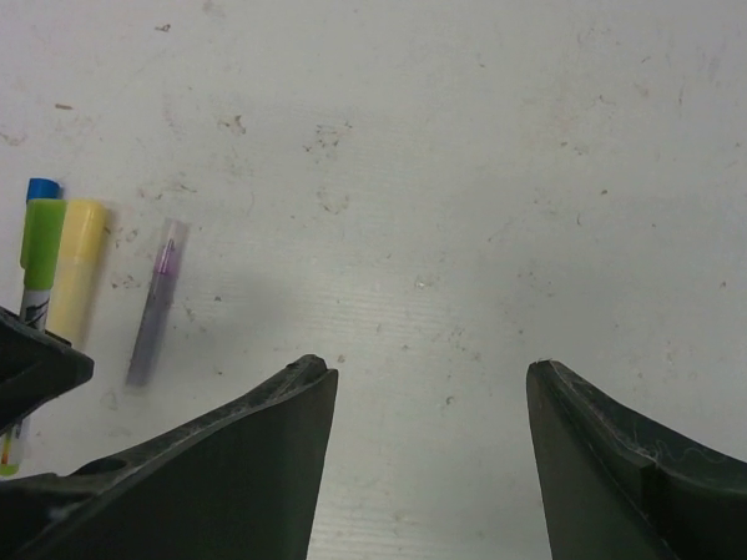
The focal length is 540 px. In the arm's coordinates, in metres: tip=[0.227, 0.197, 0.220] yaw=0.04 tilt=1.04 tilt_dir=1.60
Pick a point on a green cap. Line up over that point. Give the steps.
Green cap: pixel (44, 215)
Spot straight below the gripper: (425, 379)
Offset right in the image ≈ -0.162 m
Offset up in the image ≈ 0.067 m
Image right, in the arm's axes = (cos(yaw), sin(yaw)) = (cos(0.04), sin(0.04)) = (0.999, 0.040)
Image up, in the arm's axes = (-sin(yaw), cos(yaw)) = (-0.040, 0.999)
Move = offset right · image right + offset up · image up = -0.162 · (0.999, 0.040) + 0.067 · (-0.040, 0.999) = (-0.165, 0.060) m
New position = tip + move = (0.227, 0.197) + (-0.165, 0.060) = (0.062, 0.257) m
Distance to move = √((-0.165)² + 0.060²) = 0.176 m
Lined up already (within 0.02 m)? 0.176 ≥ 0.02, so no
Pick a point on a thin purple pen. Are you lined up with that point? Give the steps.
Thin purple pen: pixel (176, 230)
Spot straight below the gripper: (425, 379)
Offset right in the image ≈ -0.173 m
Offset up in the image ≈ 0.103 m
Image right, in the arm's axes = (cos(yaw), sin(yaw)) = (cos(0.04), sin(0.04)) = (0.999, 0.040)
Image up, in the arm's axes = (-sin(yaw), cos(yaw)) = (-0.040, 0.999)
Move = offset right · image right + offset up · image up = -0.173 · (0.999, 0.040) + 0.103 · (-0.040, 0.999) = (-0.177, 0.096) m
New position = tip + move = (0.227, 0.197) + (-0.177, 0.096) = (0.050, 0.293) m
Distance to move = √((-0.177)² + 0.096²) = 0.201 m
Lined up (within 0.02 m)? 0.201 ≥ 0.02, so no
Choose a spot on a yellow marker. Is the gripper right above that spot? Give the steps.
Yellow marker: pixel (87, 215)
Spot straight below the gripper: (425, 379)
Offset right in the image ≈ -0.227 m
Offset up in the image ≈ 0.109 m
Image right, in the arm's axes = (cos(yaw), sin(yaw)) = (cos(0.04), sin(0.04)) = (0.999, 0.040)
Image up, in the arm's axes = (-sin(yaw), cos(yaw)) = (-0.040, 0.999)
Move = offset right · image right + offset up · image up = -0.227 · (0.999, 0.040) + 0.109 · (-0.040, 0.999) = (-0.231, 0.100) m
New position = tip + move = (0.227, 0.197) + (-0.231, 0.100) = (-0.004, 0.297) m
Distance to move = √((-0.231)² + 0.100²) = 0.252 m
Lined up (within 0.02 m)? 0.252 ≥ 0.02, so no
